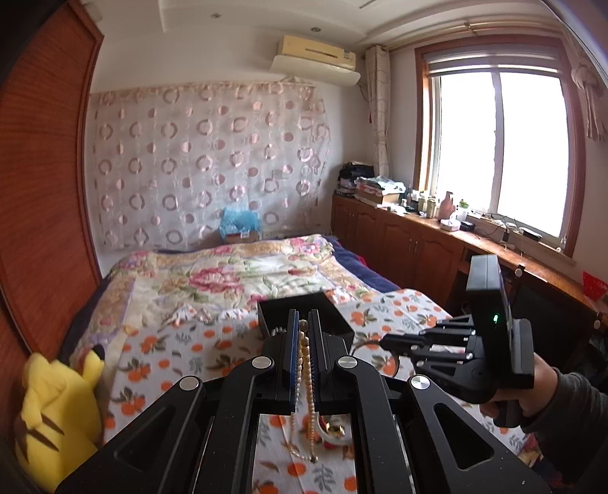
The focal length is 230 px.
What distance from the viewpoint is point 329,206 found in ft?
7.99

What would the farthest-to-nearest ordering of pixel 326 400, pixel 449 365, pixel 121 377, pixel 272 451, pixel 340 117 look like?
pixel 340 117
pixel 121 377
pixel 272 451
pixel 449 365
pixel 326 400

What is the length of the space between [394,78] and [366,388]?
2.66m

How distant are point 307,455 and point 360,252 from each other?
79.88 inches

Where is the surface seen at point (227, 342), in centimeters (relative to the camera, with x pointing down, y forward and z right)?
(14.7, 37.5, -13.3)

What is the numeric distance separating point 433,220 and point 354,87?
1.69 m

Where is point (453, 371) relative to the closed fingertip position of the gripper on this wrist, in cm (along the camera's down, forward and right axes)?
(6.7, 3.1, 13.5)

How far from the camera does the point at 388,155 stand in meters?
2.08

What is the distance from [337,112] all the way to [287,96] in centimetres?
56.4

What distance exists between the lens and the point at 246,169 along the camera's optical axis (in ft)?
6.50

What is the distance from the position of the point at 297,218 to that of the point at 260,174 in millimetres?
575

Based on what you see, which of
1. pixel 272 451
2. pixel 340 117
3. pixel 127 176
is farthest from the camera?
pixel 340 117

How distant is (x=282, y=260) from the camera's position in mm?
1394

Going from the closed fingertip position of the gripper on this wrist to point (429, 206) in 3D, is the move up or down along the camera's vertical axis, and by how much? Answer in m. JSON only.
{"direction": "up", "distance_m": 0.454}

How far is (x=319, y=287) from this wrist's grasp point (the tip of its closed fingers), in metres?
0.97

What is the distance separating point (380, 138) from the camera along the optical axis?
1983mm

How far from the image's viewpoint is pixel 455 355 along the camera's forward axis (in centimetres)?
17.3

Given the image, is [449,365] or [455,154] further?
[455,154]

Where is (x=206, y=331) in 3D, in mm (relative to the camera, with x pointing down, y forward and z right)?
(136, 393, -180)

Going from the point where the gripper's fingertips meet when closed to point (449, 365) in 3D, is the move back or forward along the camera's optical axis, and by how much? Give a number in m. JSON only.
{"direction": "forward", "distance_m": 0.037}

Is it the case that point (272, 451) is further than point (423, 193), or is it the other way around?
point (423, 193)

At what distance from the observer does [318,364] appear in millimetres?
82

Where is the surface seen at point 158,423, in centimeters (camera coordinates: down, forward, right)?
(4.8, 4.6, -4.3)

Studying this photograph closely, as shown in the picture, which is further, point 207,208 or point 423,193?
point 207,208

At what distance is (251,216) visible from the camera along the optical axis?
2114 millimetres

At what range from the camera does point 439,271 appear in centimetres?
136.2

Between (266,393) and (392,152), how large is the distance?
8.011 feet
